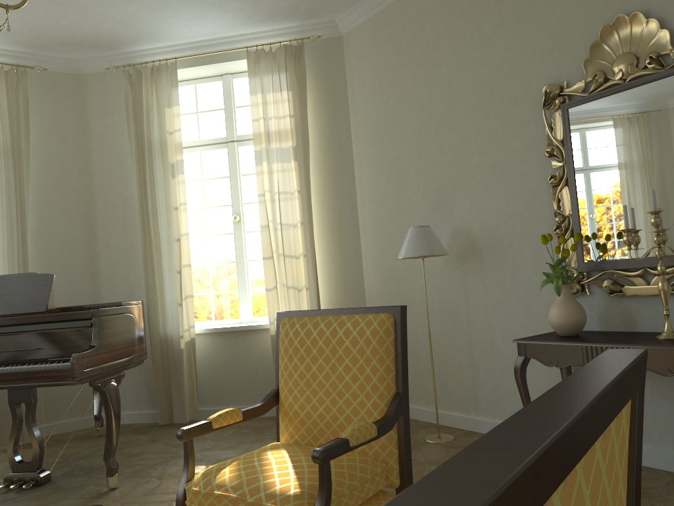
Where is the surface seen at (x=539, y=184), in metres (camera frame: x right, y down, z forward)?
(1.33, -0.45, 3.84)

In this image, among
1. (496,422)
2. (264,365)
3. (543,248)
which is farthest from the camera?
(264,365)

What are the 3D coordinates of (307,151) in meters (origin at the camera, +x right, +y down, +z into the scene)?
(-0.27, -0.92, 5.31)

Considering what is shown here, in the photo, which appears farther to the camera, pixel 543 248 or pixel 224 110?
pixel 224 110

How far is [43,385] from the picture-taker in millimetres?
3475

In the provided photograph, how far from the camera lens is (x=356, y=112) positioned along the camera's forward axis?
5360 mm

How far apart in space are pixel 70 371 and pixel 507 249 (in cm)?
292

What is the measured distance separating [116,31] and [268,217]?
2.13 m

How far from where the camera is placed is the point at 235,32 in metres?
5.47

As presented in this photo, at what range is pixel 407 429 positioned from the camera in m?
2.18

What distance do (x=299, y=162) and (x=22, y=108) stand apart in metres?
2.62

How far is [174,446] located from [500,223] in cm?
306

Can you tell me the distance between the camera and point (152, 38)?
214 inches

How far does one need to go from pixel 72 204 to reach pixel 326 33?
2976 mm

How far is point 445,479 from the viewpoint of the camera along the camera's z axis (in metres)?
0.33

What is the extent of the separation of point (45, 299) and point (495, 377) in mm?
3124

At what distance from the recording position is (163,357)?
550cm

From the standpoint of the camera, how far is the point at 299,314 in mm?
2543

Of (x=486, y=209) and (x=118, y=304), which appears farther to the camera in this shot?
(x=486, y=209)

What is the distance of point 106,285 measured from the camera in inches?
227

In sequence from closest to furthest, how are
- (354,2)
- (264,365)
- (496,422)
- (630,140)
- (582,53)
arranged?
(630,140) → (582,53) → (496,422) → (354,2) → (264,365)

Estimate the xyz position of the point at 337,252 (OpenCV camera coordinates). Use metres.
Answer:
(0.01, 0.00, 5.41)
